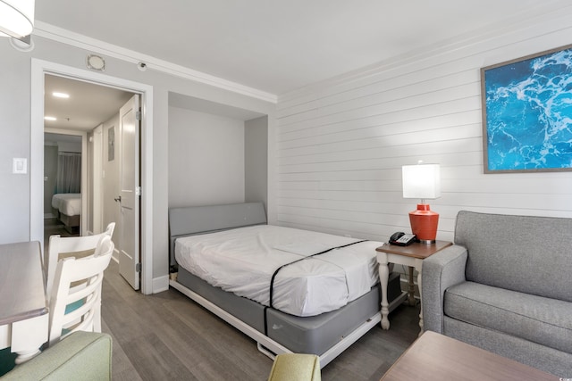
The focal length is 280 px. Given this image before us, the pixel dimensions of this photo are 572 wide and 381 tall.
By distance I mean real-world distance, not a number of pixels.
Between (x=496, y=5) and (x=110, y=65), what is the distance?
3.40 meters

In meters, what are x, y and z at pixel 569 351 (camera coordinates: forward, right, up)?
(1.42, 1.46, -0.83)

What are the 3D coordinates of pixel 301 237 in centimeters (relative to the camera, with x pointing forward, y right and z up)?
(305, 17, -52)

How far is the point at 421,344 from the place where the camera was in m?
1.25

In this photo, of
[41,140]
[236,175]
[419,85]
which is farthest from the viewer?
[236,175]

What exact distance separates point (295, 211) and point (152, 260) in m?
1.97

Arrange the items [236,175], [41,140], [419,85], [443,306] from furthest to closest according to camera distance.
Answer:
[236,175], [419,85], [41,140], [443,306]

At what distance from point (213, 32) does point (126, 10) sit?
680 mm

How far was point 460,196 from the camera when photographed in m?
2.57

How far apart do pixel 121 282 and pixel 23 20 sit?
3009mm

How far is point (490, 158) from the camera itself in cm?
239

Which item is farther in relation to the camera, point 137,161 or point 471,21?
point 137,161

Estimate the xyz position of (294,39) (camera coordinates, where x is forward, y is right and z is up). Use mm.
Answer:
(2625, 81, 1432)

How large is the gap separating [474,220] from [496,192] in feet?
1.26

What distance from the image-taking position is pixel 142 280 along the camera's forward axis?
3016mm

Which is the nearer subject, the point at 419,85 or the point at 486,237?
the point at 486,237

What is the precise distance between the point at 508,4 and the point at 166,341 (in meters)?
3.66

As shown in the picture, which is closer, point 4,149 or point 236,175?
point 4,149

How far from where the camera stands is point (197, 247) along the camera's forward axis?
2.76m

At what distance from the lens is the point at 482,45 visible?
2436 mm

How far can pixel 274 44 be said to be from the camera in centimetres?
271

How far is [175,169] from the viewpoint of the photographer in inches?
152

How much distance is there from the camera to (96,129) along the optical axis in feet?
18.1
